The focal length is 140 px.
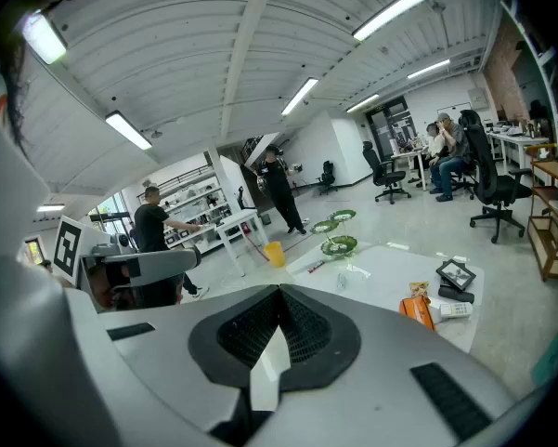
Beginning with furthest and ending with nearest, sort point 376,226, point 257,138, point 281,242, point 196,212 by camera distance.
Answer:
point 257,138 > point 196,212 > point 281,242 > point 376,226

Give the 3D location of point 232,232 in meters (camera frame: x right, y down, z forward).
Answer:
(-1.239, 0.254, 3.648)

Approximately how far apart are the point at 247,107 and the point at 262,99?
446 mm

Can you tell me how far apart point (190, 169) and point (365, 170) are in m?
8.377

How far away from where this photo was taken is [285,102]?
290.7 cm

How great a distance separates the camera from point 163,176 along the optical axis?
6.049m

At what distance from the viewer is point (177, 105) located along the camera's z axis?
165.7cm

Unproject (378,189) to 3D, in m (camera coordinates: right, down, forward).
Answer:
(2.494, -0.838, 3.022)

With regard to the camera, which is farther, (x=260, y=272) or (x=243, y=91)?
(x=243, y=91)

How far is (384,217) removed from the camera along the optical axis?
177.7 centimetres

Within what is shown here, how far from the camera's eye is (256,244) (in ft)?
9.238

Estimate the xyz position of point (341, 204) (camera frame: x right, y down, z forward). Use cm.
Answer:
(144.9, -42.4, 308.6)

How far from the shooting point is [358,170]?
4402mm

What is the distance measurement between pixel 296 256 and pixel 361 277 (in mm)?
1249

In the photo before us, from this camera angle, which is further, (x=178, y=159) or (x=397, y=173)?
(x=178, y=159)

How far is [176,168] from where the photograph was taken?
6.250 metres

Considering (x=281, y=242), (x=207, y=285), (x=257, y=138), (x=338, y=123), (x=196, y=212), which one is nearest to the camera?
(x=207, y=285)

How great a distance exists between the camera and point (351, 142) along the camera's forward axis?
4.183 meters

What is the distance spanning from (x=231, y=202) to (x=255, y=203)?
2671 millimetres

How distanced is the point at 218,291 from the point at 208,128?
11.632ft

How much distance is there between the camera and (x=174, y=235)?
305.1 cm

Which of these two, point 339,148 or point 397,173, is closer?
point 397,173

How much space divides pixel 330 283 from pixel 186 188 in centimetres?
359.5
